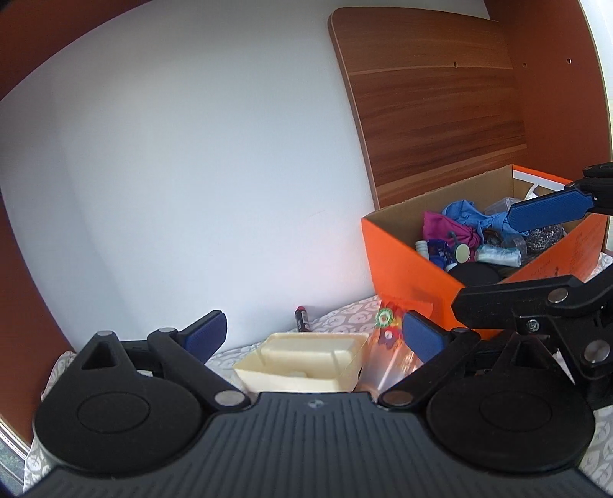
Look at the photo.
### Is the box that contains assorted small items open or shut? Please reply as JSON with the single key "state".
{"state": "open"}

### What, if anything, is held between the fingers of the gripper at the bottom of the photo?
Nothing is being held

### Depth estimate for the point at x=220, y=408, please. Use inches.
about 2.4 inches

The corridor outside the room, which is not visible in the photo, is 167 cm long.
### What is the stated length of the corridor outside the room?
The corridor is stated to be 167 cm long.

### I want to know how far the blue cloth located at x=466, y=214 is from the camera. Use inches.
about 14.0 inches

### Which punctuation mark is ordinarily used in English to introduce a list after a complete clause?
A colon is ordinarily used to introduce a list after a complete clause.

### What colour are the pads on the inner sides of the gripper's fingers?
The pads are blue.

